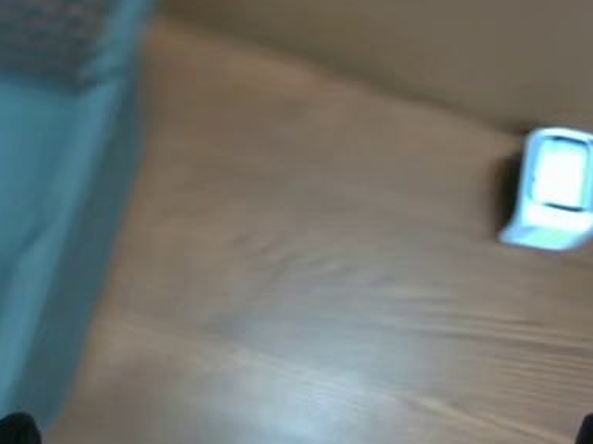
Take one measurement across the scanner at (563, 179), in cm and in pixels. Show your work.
Actual span ≈ 14.0 cm
Endpoints: (545, 248), (577, 130)
Span in pixels = √((577 - 545)² + (248 - 130)²) = 122 px
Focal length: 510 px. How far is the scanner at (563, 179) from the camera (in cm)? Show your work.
Depth = focal length × actual span / span in pixels = 510 × 14.0 / 122 = 58.5 cm
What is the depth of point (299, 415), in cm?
51.9
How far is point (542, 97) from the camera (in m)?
0.625
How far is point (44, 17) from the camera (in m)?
0.484
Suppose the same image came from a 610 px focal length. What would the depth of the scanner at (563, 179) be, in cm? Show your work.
Depth = focal length × actual span / span in pixels = 610 × 14.0 / 122 = 70.0 cm
